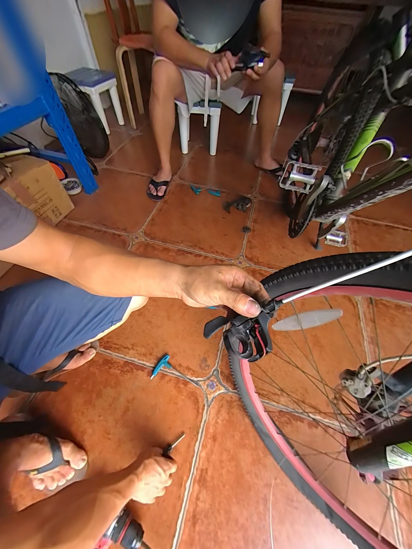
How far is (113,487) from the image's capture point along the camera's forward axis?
0.33 meters

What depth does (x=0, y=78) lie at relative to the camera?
2.002 ft

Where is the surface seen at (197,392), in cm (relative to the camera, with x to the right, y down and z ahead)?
(-2.6, 35.7, 60.0)

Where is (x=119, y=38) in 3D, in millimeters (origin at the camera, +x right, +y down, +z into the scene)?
(-489, -1332, 1125)

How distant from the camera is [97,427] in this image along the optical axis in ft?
1.79

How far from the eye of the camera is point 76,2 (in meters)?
1.13

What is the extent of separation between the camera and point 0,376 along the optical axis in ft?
1.19

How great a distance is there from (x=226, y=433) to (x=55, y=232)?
2.060 feet

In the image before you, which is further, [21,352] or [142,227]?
[142,227]

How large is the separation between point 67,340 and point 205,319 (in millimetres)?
420

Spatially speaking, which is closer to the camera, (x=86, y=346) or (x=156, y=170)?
(x=86, y=346)

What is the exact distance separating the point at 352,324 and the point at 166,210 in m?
0.96

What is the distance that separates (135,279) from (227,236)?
2.351ft

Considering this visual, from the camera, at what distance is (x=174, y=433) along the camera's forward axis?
54.5 centimetres

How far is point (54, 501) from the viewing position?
0.885 ft

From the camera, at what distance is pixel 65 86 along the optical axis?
96.4cm

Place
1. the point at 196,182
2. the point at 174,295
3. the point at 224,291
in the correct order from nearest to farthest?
1. the point at 224,291
2. the point at 174,295
3. the point at 196,182

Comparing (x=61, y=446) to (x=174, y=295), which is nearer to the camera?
(x=174, y=295)

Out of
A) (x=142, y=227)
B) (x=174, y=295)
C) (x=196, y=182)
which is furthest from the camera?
(x=196, y=182)

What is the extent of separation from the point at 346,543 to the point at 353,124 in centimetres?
106.9

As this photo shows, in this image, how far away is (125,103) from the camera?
132.3 centimetres

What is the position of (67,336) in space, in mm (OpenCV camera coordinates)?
(-282, 127, 404)

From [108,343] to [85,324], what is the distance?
0.29 m
